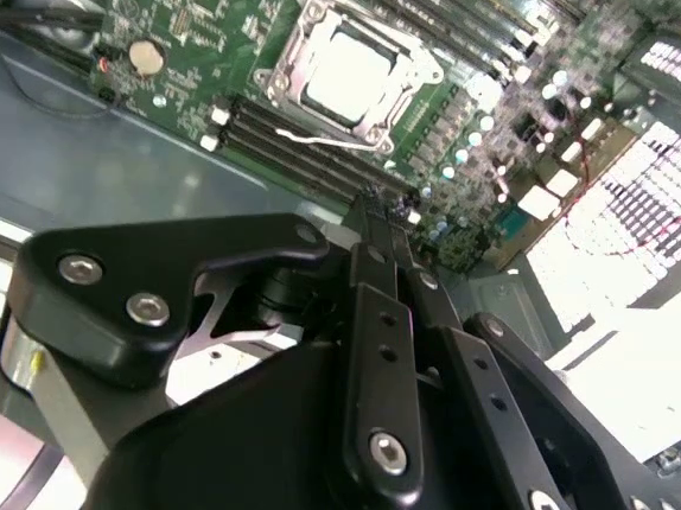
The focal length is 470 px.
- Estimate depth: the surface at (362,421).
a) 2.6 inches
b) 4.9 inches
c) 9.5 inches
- a
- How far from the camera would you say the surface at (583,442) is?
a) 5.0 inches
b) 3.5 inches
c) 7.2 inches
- b
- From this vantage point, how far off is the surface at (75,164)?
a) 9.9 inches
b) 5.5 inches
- a
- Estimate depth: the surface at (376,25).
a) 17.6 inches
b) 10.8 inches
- b
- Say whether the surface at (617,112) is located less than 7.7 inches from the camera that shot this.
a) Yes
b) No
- b
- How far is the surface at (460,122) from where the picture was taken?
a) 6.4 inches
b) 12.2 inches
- b
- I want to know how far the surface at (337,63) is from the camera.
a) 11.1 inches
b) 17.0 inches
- a
